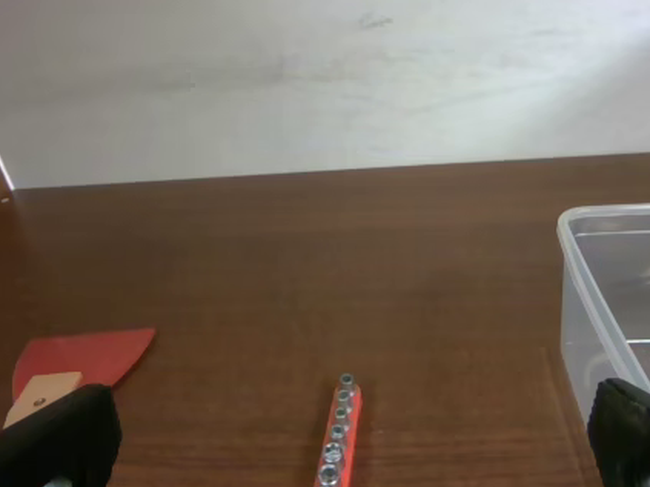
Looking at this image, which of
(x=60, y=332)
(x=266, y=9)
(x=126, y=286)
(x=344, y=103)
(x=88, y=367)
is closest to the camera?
(x=88, y=367)

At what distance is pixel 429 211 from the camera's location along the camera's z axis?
517 mm

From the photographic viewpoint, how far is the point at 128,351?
14.95 inches

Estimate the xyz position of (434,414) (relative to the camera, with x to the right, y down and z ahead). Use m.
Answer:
(0.065, 0.102, 0.295)

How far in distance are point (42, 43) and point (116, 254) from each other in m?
0.298

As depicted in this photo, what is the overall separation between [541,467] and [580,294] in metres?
0.099

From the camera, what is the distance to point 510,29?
1.733 feet

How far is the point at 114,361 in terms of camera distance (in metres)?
0.372

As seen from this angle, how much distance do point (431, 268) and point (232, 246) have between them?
198 millimetres

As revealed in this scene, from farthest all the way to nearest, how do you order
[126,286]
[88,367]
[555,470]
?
[126,286] > [88,367] > [555,470]

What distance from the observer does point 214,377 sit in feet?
1.141

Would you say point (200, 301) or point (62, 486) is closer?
point (62, 486)

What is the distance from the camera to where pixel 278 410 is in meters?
0.314

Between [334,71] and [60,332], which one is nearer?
[60,332]

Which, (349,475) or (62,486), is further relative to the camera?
(349,475)

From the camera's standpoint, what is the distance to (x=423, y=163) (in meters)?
0.625

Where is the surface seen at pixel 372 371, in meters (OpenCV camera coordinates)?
(0.032, 0.085, 0.333)

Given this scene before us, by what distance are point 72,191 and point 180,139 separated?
0.171 meters

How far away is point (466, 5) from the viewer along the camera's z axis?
52.3 centimetres

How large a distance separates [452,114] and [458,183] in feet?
0.287

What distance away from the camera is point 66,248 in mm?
546

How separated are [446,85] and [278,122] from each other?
0.208 metres

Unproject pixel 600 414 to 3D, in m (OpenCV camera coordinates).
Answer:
(0.052, 0.032, 0.090)
